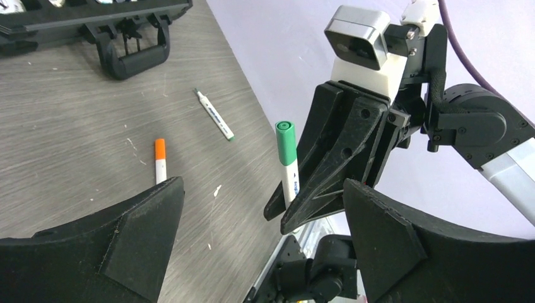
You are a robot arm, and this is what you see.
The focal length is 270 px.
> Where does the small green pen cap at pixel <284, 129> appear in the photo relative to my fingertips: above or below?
above
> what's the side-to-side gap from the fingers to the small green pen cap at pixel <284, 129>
0.5 inches to the right
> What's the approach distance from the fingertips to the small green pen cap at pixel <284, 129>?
~1.5 inches
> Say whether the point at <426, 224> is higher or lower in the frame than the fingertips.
lower
